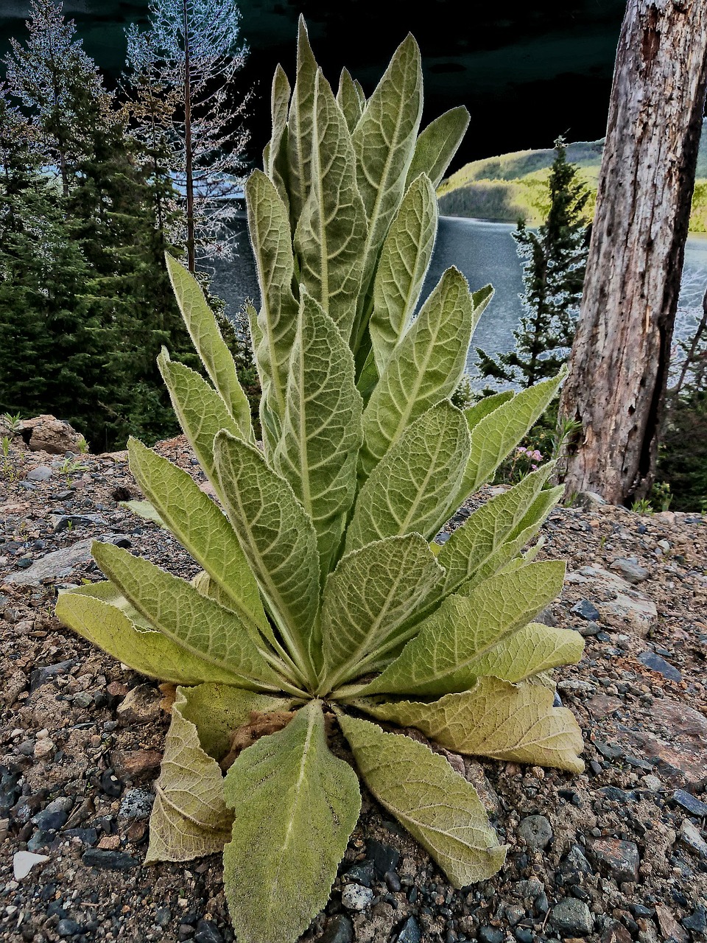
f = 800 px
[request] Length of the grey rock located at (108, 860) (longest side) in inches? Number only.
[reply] 1.8
